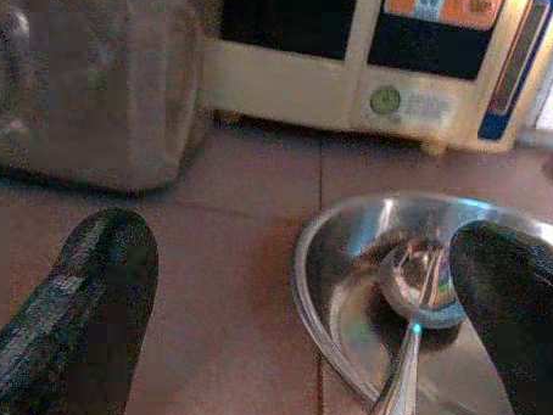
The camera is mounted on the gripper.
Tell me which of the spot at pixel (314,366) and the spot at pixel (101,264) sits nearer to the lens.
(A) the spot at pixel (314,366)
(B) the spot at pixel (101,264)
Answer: (B)
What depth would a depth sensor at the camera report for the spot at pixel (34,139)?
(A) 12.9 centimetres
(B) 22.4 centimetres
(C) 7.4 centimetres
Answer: (B)
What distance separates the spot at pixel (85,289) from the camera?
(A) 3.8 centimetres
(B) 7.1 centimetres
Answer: (B)
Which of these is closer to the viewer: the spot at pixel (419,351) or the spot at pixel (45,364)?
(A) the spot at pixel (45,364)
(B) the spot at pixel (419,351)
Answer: (A)
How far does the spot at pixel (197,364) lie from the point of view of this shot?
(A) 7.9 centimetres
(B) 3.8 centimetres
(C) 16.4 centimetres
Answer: (C)
